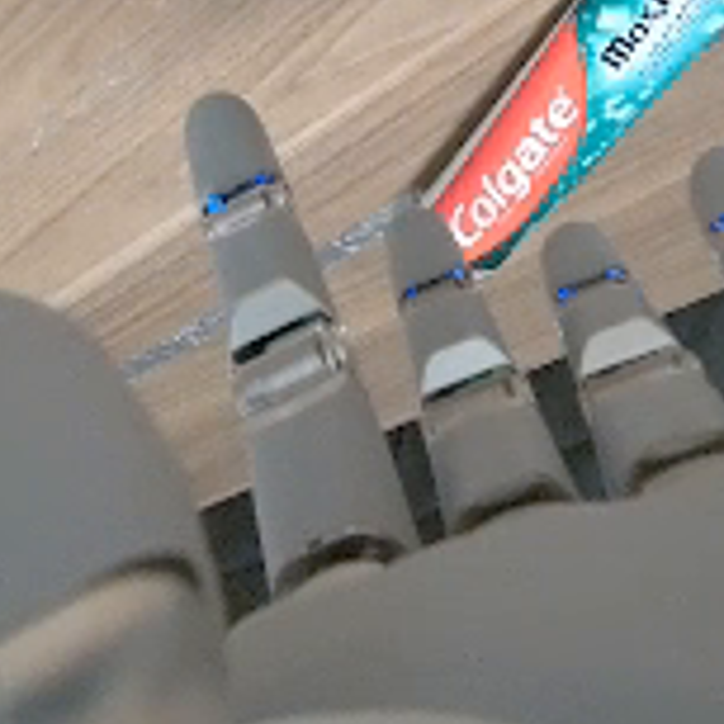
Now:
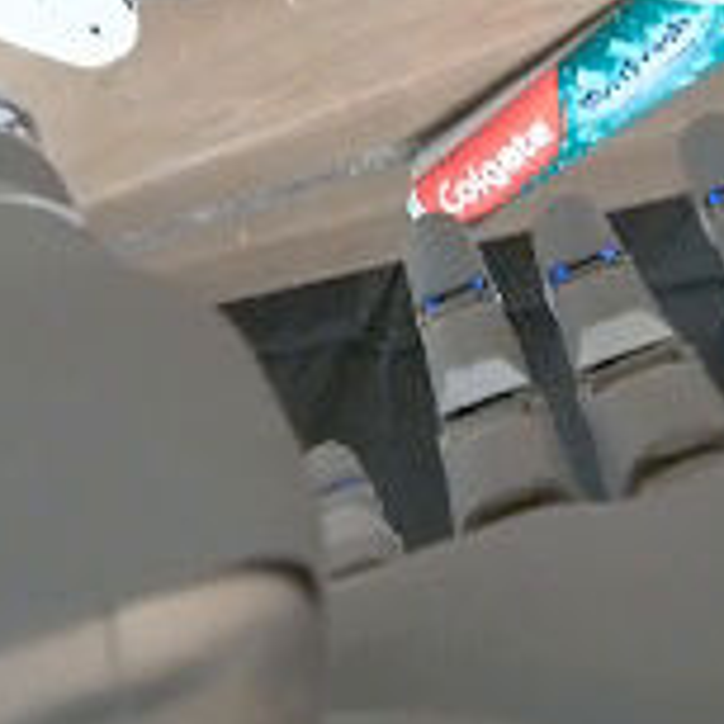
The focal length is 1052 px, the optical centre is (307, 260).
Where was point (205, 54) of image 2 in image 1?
[185, 3]
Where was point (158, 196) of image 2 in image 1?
[133, 290]
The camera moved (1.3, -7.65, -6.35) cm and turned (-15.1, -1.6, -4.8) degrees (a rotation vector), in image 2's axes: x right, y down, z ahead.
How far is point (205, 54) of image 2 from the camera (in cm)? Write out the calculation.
Same point in image 1: (185, 3)
Lens distortion: small, but non-square pixels can throw off triangulation
Estimated depth ≈ 31.0 cm
